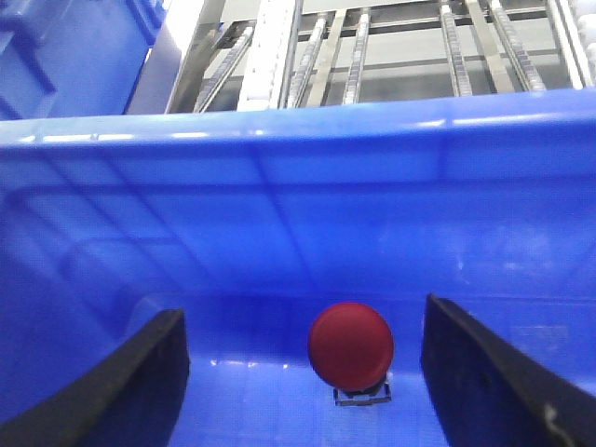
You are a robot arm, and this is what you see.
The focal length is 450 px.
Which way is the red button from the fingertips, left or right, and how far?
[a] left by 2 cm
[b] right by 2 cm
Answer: b
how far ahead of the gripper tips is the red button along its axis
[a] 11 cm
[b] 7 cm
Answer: b
